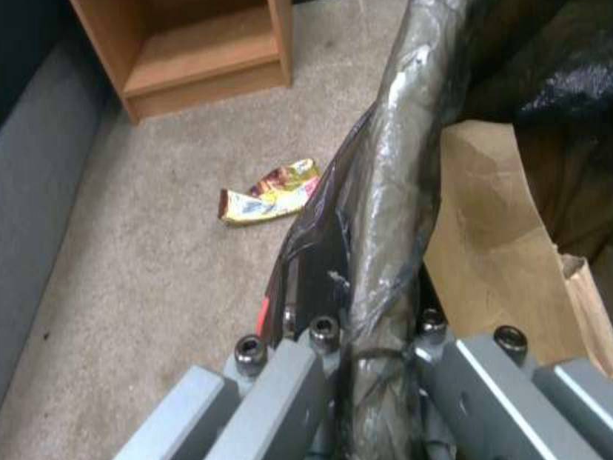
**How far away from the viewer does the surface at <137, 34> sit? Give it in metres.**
About 0.907 metres

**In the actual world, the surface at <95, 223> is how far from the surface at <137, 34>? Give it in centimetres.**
About 39.8 centimetres

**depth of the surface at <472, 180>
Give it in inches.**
About 6.6 inches

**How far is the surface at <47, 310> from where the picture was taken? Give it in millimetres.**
About 631 millimetres

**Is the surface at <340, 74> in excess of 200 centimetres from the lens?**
No

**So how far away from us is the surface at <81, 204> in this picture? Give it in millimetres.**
About 762 millimetres

